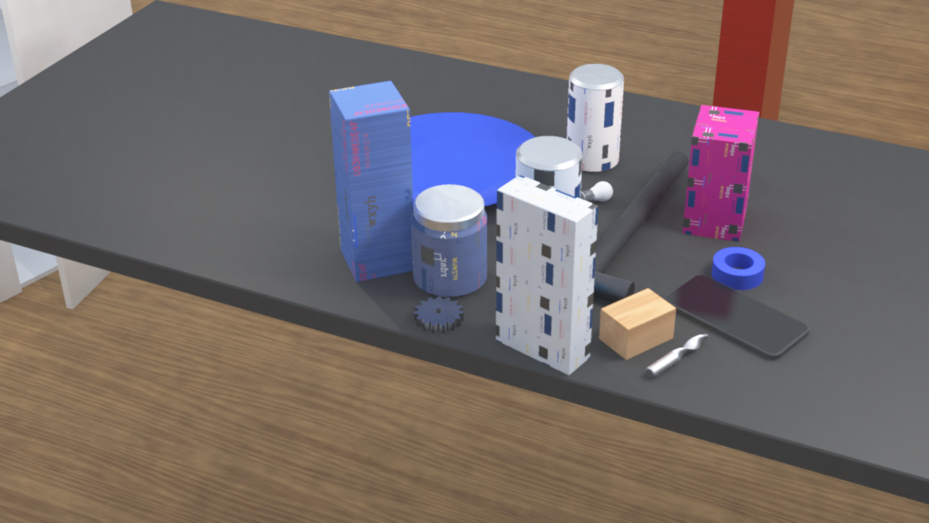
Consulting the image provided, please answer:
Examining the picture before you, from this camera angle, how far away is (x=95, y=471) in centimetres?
222.6

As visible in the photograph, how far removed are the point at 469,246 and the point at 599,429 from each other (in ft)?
3.13

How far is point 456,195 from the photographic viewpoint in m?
1.44

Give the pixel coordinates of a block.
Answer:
(637,323)

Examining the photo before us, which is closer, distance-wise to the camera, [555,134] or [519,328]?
[519,328]

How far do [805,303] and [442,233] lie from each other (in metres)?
0.40

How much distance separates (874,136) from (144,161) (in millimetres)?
1980

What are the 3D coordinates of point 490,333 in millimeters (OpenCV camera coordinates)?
(27, 76, 1407)

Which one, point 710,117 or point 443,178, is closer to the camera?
point 710,117

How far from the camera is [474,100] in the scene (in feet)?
6.04

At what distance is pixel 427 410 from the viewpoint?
234.5cm

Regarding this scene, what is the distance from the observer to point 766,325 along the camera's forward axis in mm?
1401

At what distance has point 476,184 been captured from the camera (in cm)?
165.0

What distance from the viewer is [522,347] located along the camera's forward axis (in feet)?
4.51

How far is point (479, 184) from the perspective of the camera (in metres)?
1.65

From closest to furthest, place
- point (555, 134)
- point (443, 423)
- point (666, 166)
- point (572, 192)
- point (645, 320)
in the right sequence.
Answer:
1. point (645, 320)
2. point (572, 192)
3. point (666, 166)
4. point (555, 134)
5. point (443, 423)

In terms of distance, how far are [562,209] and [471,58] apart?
229.0cm

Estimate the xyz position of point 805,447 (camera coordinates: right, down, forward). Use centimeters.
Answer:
(32.0, 17.4, 126.1)
